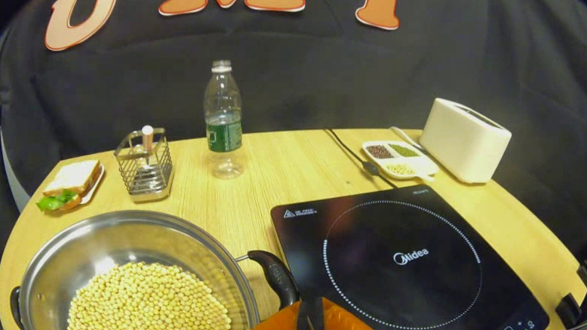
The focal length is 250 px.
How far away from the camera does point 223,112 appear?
38.2 centimetres

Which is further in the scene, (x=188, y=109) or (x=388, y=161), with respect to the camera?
(x=188, y=109)

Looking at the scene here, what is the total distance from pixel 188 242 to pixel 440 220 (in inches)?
12.65

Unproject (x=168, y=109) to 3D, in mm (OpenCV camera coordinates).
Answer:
(-354, -185, 608)

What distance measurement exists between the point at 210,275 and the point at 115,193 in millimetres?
308

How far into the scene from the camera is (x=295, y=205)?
0.30 m

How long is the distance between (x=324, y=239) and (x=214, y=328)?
0.529 ft

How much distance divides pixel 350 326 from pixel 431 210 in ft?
0.88

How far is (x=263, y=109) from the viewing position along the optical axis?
67.7 cm

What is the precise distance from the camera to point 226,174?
437mm

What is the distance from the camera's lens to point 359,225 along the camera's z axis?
27.4 centimetres

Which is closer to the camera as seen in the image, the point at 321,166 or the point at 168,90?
the point at 321,166

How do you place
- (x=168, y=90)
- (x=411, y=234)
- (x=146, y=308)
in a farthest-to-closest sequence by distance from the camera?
(x=168, y=90) > (x=411, y=234) > (x=146, y=308)

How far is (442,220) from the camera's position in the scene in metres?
0.28

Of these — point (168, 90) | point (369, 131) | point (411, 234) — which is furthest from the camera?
point (369, 131)

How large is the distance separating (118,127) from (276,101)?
0.49 metres

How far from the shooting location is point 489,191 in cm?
44.0

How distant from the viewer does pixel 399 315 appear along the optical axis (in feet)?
0.55

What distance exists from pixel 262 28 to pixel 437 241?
653 mm

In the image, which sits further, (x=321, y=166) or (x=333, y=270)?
(x=321, y=166)

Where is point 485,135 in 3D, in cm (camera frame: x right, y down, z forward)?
(39.8, -8.4, 38.6)

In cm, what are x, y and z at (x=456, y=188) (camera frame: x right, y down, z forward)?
(35.6, 4.9, 43.9)

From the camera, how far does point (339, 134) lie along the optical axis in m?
0.66
